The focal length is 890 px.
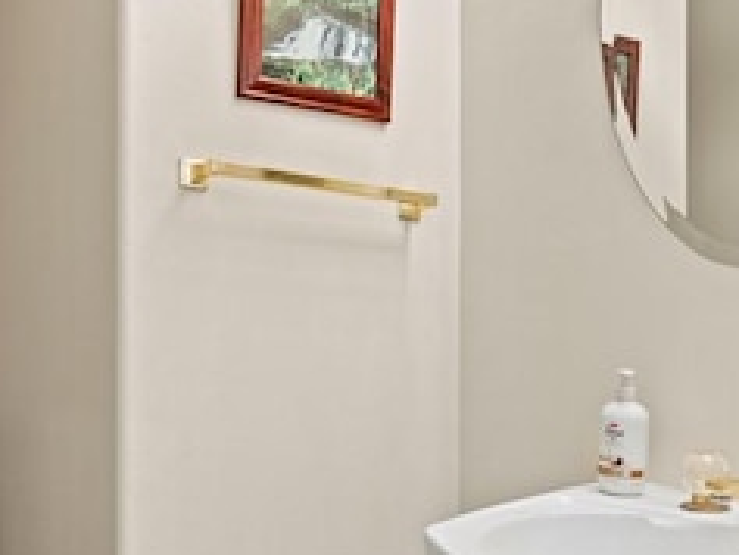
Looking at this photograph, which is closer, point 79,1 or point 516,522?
point 516,522

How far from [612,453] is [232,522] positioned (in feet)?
2.02

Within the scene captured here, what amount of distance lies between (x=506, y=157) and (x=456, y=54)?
0.85 ft

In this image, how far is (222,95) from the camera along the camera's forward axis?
1495 millimetres

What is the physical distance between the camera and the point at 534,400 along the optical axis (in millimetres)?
1604

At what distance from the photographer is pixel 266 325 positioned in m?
1.51

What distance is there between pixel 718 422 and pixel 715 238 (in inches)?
10.5

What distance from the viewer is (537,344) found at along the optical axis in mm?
1609

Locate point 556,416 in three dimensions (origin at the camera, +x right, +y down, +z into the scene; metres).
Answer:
(0.32, 0.25, 1.56)

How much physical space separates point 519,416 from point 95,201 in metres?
0.84

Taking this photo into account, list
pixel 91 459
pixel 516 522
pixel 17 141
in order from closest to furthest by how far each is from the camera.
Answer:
1. pixel 516 522
2. pixel 91 459
3. pixel 17 141

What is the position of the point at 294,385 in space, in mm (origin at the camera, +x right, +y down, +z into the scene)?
(-134, 191, 1535)

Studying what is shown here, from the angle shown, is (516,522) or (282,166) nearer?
(516,522)

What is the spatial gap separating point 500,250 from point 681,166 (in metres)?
0.38

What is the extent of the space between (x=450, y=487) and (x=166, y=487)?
61 cm

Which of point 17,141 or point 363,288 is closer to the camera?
point 363,288

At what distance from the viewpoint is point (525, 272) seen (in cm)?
165

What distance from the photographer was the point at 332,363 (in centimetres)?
159

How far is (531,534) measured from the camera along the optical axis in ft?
4.01

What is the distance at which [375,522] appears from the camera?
1.63 meters

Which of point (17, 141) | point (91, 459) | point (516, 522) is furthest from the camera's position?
point (17, 141)

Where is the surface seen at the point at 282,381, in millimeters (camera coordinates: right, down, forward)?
(-154, 184, 1520)

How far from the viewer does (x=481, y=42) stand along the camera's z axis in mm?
1787
